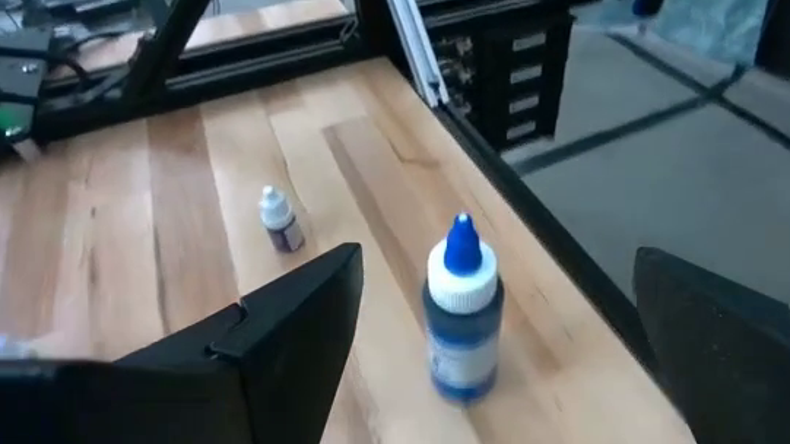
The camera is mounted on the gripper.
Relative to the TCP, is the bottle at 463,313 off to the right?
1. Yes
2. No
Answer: 2.
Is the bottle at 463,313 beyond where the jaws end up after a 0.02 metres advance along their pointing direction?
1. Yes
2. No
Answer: 1.
